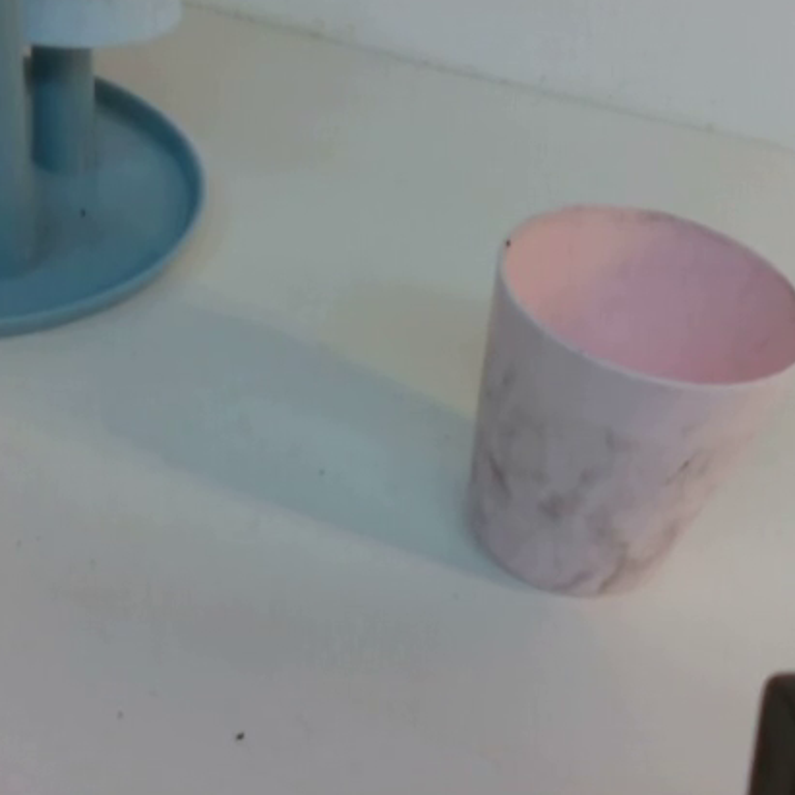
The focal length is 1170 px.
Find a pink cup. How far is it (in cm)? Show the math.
Position in the image: (647, 337)
Opposite edges: (615, 591), (666, 216)
Span in pixels = √((666 - 615)² + (591 - 216)²) = 378 px
True span ≈ 10.8 cm
Depth = focal length · true span / span in pixels = 1170 · 10.8 / 378 = 33.4 cm
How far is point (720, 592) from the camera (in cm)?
35.4
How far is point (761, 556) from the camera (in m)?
0.369
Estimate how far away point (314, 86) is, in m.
0.547
